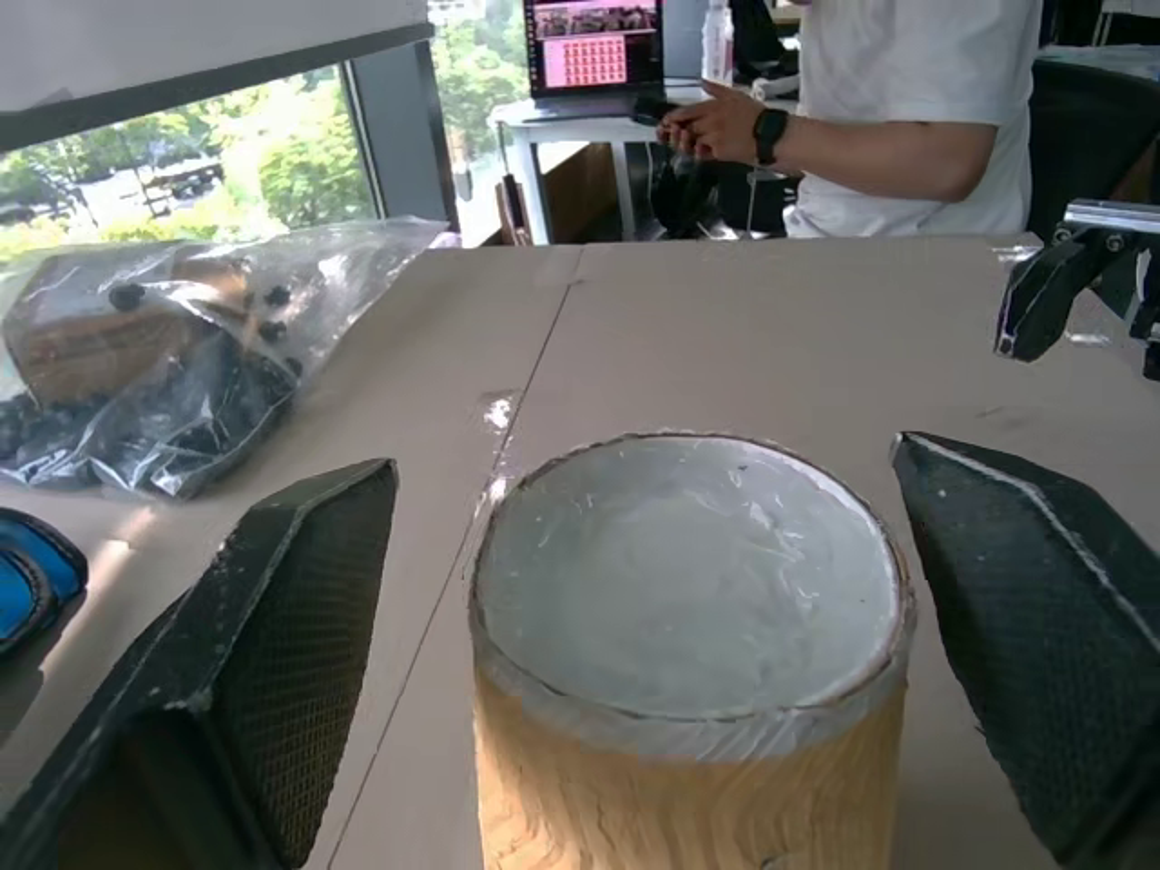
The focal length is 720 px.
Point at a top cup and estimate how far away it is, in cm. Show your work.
Pixel: (689, 635)
Edge pixels: (473, 651), (908, 651)
Span in pixels = 908 − 473 = 435 px
Actual span ≈ 5.0 cm
Depth = focal length × actual span / span in pixels = 720 × 5.0 / 435 = 8.3 cm
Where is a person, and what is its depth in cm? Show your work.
Pixel: (907, 89)
Edge pixels: (664, 119), (1028, 119)
Span in pixels = 1028 − 664 = 364 px
Actual span ≈ 42.0 cm
Depth = focal length × actual span / span in pixels = 720 × 42.0 / 364 = 83.1 cm
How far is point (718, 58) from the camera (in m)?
1.13
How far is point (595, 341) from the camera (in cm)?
49.5
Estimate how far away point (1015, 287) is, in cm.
25.3
